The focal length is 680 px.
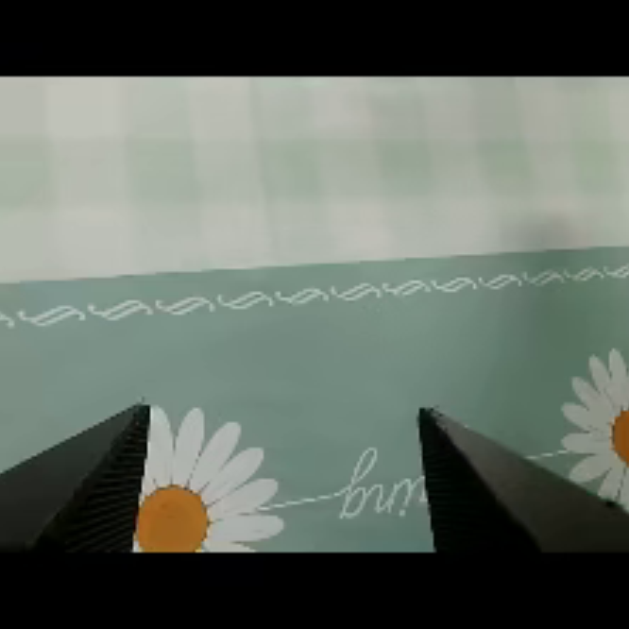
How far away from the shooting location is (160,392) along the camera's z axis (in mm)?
359

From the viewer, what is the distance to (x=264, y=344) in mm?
386

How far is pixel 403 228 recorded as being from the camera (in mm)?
437

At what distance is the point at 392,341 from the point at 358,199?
91 mm

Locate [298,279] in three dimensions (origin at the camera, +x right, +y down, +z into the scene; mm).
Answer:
(-9, -21, 402)

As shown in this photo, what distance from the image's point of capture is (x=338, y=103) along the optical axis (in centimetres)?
43.8

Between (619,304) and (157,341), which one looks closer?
(157,341)

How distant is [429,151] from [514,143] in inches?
2.91

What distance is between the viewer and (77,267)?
0.356m

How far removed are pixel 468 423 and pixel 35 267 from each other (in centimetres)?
26.9

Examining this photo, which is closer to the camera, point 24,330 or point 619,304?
point 24,330

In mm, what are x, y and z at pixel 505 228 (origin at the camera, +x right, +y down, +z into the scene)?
(131, -59, 471)

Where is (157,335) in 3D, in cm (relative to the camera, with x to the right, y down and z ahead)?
(-8.5, 1.1, 36.5)

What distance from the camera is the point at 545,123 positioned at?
0.505 meters

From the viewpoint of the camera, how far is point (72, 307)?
1.150ft

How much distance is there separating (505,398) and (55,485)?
39.0 centimetres

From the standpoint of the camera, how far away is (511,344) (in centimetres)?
45.2

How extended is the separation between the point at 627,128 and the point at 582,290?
0.146 m

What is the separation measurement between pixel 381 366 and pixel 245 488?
0.109 metres

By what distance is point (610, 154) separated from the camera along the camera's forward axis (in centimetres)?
52.6
